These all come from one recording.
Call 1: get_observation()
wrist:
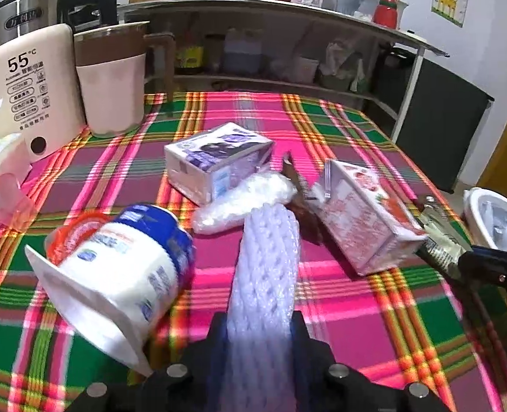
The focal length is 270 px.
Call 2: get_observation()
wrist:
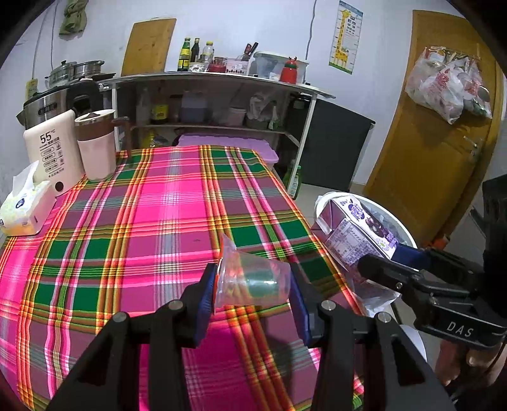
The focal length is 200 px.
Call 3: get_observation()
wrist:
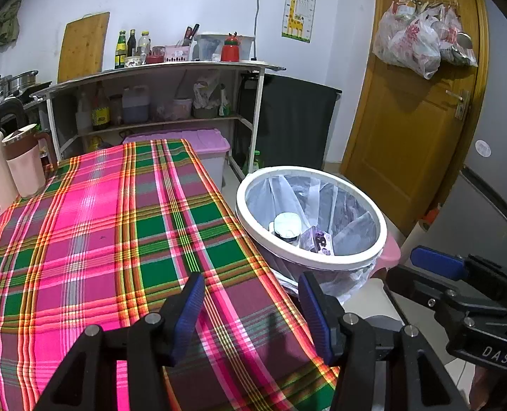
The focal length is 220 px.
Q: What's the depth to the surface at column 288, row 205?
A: Approximately 43.2 centimeters
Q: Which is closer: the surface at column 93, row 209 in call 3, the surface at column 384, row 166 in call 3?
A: The surface at column 93, row 209 in call 3
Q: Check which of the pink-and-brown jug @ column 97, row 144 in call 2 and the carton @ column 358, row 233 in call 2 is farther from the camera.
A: The pink-and-brown jug
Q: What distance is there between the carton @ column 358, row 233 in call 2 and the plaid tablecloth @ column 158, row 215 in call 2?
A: Approximately 25.3 centimeters
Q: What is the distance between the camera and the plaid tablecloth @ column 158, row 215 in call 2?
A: Approximately 26.3 centimeters
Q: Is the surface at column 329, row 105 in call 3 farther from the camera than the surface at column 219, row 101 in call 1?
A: Yes
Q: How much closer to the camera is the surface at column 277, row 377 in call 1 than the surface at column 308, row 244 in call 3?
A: 27.0 centimeters
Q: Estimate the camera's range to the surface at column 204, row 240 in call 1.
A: Approximately 16.9 centimeters
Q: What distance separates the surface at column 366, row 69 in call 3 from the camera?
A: Approximately 119.8 centimeters
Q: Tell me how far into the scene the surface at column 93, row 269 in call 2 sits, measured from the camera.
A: Approximately 17.1 centimeters
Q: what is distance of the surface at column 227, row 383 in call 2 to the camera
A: Approximately 11.9 centimeters
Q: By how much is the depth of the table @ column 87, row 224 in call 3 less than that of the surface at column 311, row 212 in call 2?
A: 97.2 centimeters
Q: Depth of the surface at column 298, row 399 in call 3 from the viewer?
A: Approximately 11.2 centimeters
